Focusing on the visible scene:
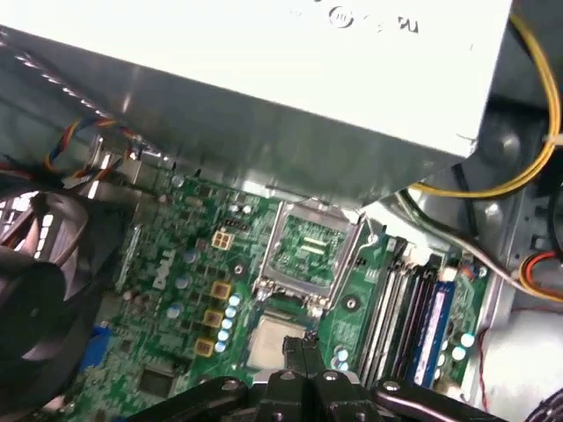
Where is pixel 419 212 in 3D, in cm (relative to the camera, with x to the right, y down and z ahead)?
(8.6, -0.2, 21.8)

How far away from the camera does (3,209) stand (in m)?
0.151

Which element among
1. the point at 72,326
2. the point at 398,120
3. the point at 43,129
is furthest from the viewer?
the point at 72,326

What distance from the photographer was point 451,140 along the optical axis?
0.086 meters

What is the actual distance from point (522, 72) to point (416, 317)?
0.155 metres

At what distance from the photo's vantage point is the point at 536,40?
0.523ft

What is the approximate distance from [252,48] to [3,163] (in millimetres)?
111

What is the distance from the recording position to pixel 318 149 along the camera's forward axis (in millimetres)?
116

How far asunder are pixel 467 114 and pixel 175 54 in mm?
76

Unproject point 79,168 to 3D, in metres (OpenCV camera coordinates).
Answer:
(-0.105, -0.024, 0.178)

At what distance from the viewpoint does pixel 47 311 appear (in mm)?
135

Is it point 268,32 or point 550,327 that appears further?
point 550,327

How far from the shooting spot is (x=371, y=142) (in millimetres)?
95

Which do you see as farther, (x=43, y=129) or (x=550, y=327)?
(x=550, y=327)

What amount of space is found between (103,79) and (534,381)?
296mm

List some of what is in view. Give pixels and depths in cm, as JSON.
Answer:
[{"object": "cpu", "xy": [271, 340], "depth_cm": 21.3}, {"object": "black fan", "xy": [35, 291], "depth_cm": 12.7}, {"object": "big pale power supply", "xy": [264, 70], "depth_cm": 8.8}]

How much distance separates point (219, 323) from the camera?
0.214 m

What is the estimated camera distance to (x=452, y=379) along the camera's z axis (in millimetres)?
215
